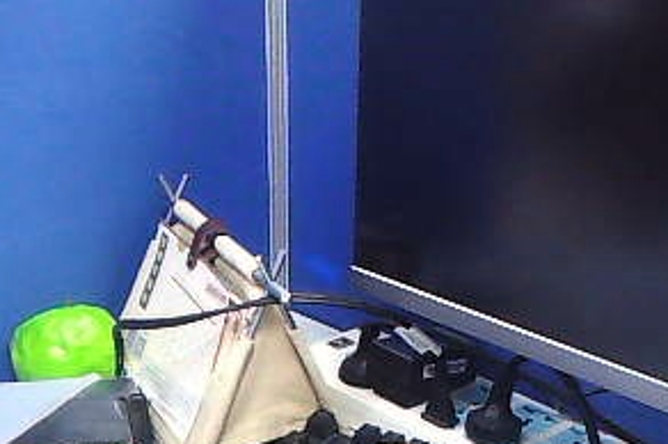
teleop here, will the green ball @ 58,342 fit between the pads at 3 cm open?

no

